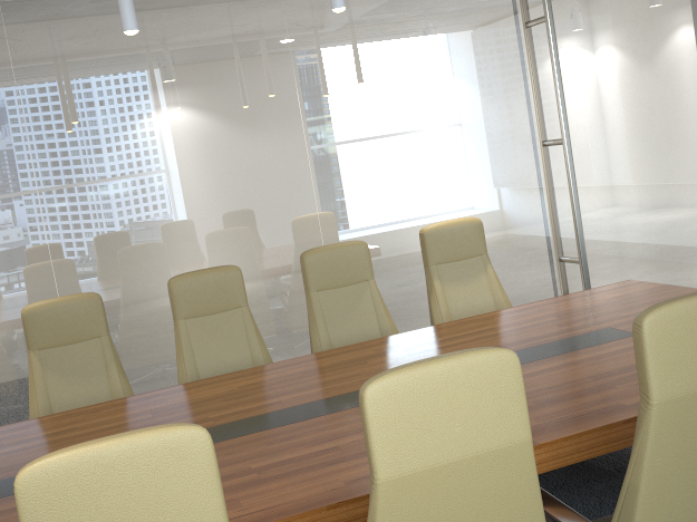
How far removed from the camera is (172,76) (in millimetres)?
7381

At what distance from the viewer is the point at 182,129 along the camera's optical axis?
292 inches

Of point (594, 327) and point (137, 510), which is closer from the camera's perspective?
point (137, 510)

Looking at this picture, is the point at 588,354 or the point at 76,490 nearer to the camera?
the point at 76,490

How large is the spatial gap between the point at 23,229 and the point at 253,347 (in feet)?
7.61

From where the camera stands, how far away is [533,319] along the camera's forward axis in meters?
5.30

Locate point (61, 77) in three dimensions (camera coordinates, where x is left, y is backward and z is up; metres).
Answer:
(2.03, -7.15, 1.30)

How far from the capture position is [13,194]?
7.10 metres

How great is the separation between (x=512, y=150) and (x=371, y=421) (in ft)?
20.1

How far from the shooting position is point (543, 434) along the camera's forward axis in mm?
3352

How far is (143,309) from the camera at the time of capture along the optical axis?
24.3 feet

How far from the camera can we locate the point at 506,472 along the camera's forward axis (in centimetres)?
255

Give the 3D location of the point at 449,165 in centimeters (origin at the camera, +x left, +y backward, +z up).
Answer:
(-84, -809, 78)

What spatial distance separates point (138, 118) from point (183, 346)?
2.31 metres

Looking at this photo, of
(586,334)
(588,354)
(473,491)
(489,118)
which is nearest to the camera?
(473,491)

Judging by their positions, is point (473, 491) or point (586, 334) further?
point (586, 334)

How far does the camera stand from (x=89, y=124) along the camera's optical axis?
7.22 m

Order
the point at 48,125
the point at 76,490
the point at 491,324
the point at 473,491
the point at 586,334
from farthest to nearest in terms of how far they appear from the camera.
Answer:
1. the point at 48,125
2. the point at 491,324
3. the point at 586,334
4. the point at 473,491
5. the point at 76,490

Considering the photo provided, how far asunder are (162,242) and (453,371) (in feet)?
17.2

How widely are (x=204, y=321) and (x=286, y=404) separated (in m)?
1.50

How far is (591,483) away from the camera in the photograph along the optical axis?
17.1 feet

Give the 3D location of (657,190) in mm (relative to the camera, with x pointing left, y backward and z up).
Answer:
(-2781, -8758, 638)

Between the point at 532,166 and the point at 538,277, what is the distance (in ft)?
3.10
